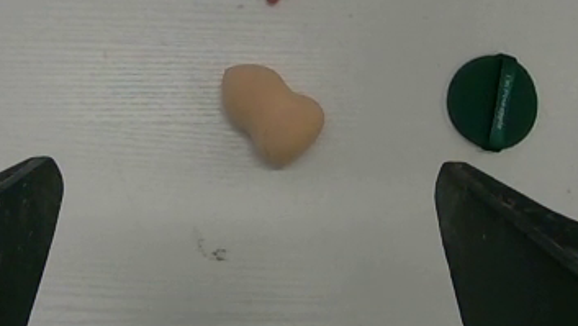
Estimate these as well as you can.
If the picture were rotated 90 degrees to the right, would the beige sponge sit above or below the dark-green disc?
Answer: above
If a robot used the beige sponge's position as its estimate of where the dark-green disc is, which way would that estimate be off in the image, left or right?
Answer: left
